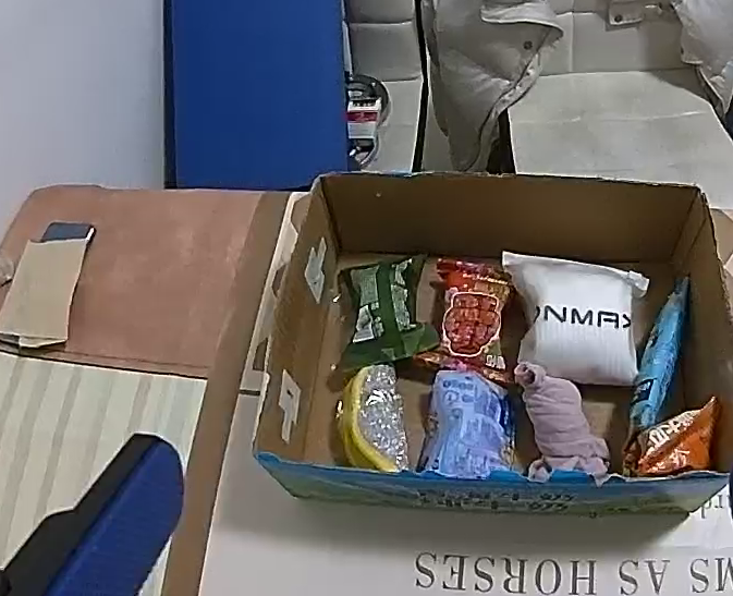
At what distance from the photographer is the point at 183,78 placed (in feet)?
3.44

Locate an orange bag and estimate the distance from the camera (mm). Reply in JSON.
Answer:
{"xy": [680, 441], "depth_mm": 428}

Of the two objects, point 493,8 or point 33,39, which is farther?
point 493,8

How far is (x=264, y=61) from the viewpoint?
3.410 feet

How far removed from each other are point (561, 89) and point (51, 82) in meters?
0.87

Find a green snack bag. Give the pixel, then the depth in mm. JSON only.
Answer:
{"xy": [386, 308], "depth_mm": 544}

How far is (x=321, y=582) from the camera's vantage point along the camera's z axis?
0.50 metres

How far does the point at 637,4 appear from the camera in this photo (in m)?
1.04

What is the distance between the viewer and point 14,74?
69.2cm

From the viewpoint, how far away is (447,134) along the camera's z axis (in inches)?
51.05

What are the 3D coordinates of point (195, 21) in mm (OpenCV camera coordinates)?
(-297, -451, 1019)

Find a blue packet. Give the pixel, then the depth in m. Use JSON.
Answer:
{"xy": [471, 425], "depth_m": 0.496}

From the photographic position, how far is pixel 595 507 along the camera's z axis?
0.46 metres

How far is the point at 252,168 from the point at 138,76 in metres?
0.24

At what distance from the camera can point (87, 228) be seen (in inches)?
28.18

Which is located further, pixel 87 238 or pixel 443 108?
pixel 443 108

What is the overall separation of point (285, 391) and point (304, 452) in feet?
0.22

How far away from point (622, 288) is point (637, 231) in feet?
0.22

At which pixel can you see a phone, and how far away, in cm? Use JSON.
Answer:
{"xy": [69, 232], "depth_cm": 71.3}

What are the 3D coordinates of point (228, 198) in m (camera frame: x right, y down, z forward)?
(-0.152, -0.106, 0.712)

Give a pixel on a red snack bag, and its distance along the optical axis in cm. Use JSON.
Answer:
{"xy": [476, 321], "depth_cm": 55.0}

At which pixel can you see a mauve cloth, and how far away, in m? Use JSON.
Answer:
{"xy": [563, 420], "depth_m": 0.484}

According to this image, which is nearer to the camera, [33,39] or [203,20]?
[33,39]
